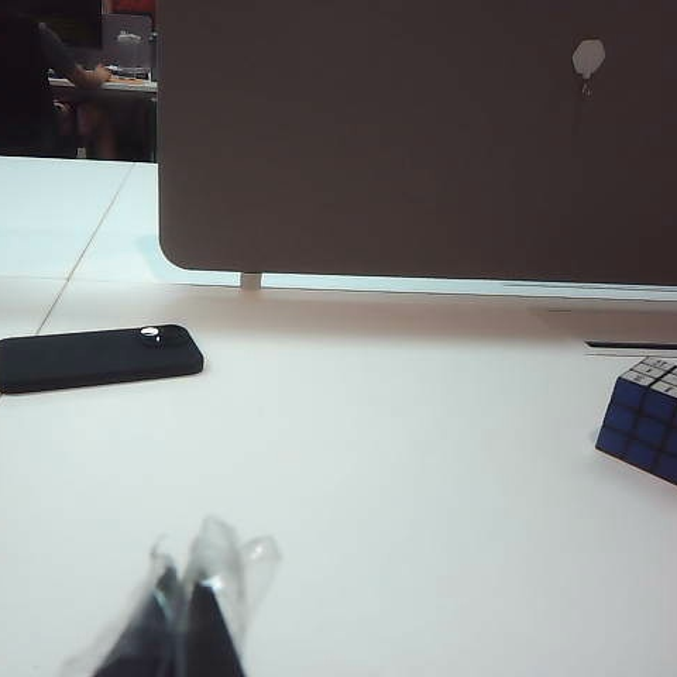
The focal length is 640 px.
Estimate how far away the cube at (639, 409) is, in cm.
43.7
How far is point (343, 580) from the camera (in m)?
0.330
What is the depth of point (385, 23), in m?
0.592
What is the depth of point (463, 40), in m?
0.603
